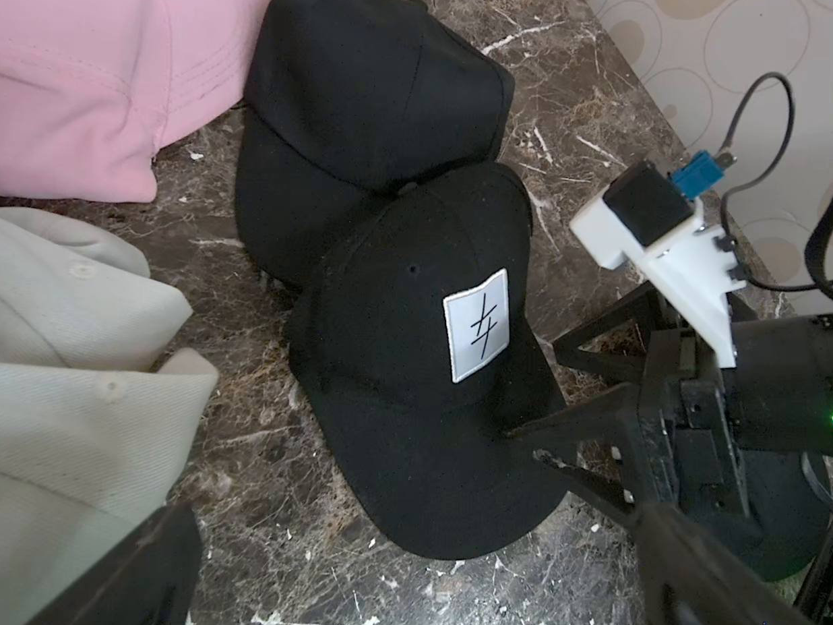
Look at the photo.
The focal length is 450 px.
is the black cap at (408, 319) too far away for the fingertips if they can only reach 70 mm? (yes/no) -> yes
In this gripper-camera shot, is the white tag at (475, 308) positioned within 120 mm of the fingertips, measured point to point? (yes/no) -> no
